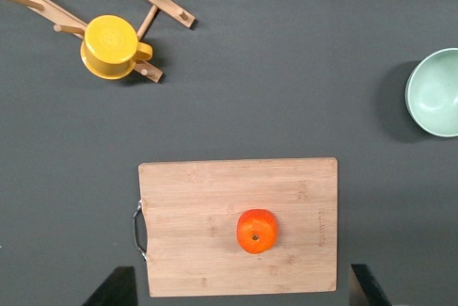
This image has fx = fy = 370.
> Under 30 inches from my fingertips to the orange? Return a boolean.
true
